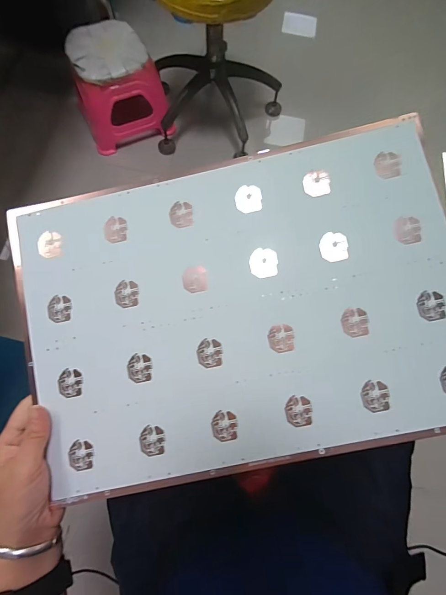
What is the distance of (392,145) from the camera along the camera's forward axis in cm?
31.4

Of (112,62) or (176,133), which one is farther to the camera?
(176,133)

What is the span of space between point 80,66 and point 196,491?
41.49 inches

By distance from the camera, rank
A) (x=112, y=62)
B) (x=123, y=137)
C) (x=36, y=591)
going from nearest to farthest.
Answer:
(x=36, y=591) < (x=112, y=62) < (x=123, y=137)

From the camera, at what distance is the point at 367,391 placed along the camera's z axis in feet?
0.95

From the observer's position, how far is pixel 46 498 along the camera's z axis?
29.2cm

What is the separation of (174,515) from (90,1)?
1426 millimetres

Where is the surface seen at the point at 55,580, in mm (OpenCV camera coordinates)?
(-152, 256, 292)

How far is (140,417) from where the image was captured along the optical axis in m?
0.31

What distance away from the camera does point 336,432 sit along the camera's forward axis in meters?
0.29

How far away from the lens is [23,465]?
0.919 feet

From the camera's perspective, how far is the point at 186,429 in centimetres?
30.1

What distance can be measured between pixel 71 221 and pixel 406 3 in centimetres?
258.7

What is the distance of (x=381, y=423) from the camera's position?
0.28 m

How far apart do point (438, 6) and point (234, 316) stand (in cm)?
243.4

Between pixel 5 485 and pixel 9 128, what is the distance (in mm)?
1120

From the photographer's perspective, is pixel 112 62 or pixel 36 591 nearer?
pixel 36 591

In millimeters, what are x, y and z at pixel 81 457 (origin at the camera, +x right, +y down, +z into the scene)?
(-133, 150, 302)

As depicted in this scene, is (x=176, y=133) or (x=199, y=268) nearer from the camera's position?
(x=199, y=268)

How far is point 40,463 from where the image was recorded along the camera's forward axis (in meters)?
0.29

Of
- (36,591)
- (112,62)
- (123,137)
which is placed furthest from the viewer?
(123,137)

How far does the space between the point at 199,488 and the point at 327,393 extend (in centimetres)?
21.1

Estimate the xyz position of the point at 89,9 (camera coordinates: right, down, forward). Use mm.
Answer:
(-434, -938, 1049)
